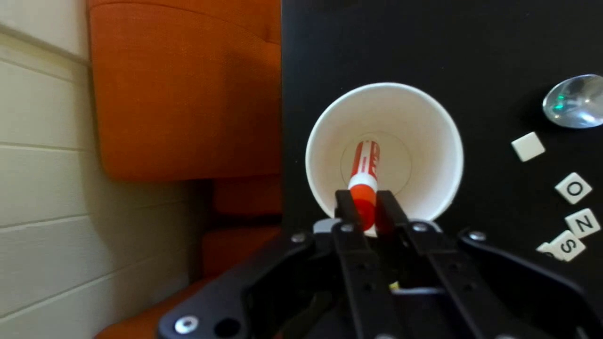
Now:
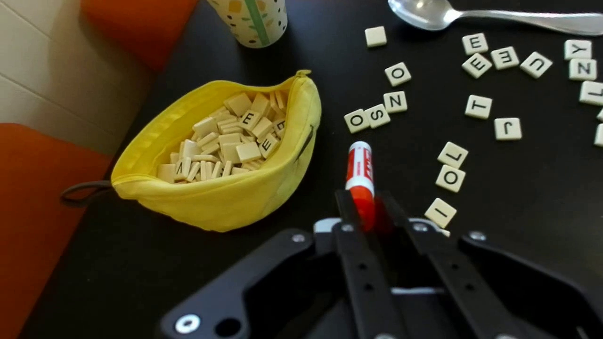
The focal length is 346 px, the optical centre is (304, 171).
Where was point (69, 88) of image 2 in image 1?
[118, 248]
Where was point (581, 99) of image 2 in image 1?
out of view
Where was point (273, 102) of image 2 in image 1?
hidden
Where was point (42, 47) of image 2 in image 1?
[80, 234]
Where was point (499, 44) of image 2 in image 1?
out of view
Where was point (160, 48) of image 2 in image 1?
[202, 173]
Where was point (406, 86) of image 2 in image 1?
[584, 201]
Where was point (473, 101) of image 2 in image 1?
out of view
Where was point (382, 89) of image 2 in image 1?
[557, 212]
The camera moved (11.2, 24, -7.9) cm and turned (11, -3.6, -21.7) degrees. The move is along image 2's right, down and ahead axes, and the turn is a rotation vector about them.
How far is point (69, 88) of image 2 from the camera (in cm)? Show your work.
Same point in image 1: (118, 248)
Lens distortion: small
Without the rotation = (118, 248) rotated by (-11, 3.6, 21.7) degrees = (110, 243)
Shift in y = 243 - 88 = 155 px
Pixels from centre = 243 - 171 = 72 px
Depth = (focal length * move down - pixels from centre * move ahead) / shift = (346 * 24 - 72 * (-7.9)) / 155 = (8304 - (-568.8)) / 155 = 8872.8 / 155 = 57.2 cm
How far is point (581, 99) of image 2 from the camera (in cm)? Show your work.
Same point in image 1: out of view, so can't triangulate
Estimated depth ≈ 29.3 cm
